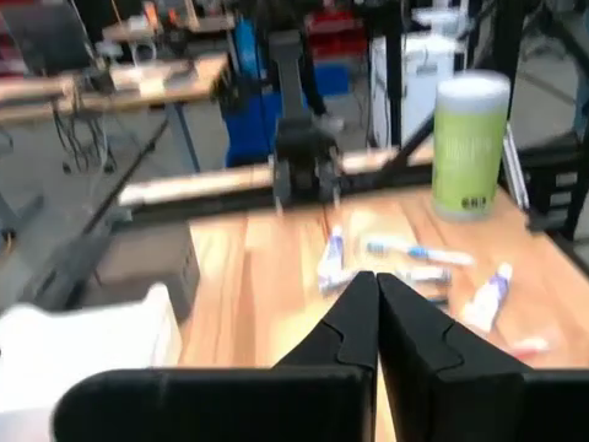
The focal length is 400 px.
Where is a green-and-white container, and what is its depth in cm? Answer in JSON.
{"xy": [473, 98], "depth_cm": 55.3}
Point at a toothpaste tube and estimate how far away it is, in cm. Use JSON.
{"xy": [330, 264], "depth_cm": 59.1}
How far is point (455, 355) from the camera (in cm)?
6.3
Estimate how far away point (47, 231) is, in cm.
238.0
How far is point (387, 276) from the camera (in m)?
0.103
